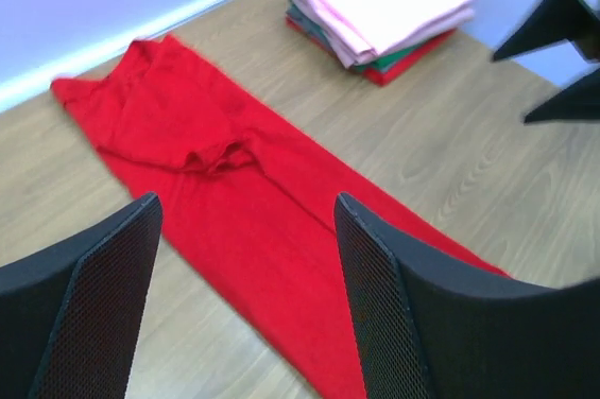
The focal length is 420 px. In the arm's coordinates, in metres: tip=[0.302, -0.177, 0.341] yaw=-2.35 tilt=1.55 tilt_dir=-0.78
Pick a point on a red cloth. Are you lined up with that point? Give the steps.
Red cloth: at (246, 187)
Where the gripper would land if lowered vertically: (231, 378)
Gap right in the picture ≈ 0.009 m
Gap up in the picture ≈ 0.216 m
Picture right, in the arm's axes = (cos(yaw), sin(yaw)) = (cos(-2.35), sin(-2.35)) = (-0.703, -0.711)
Picture up, in the arm's axes = (-sin(yaw), cos(yaw)) = (0.711, -0.703)
Move = gap right × picture right + gap up × picture up = 0.009 × (-0.703, -0.711) + 0.216 × (0.711, -0.703) = (0.147, -0.158) m
Target = tip + move = (0.302, -0.177) + (0.147, -0.158) = (0.449, -0.335) m
Length of the move = √(0.147² + (-0.158)²) = 0.216 m
Lined up (within 0.02 m)? 0.216 ≥ 0.02, so no
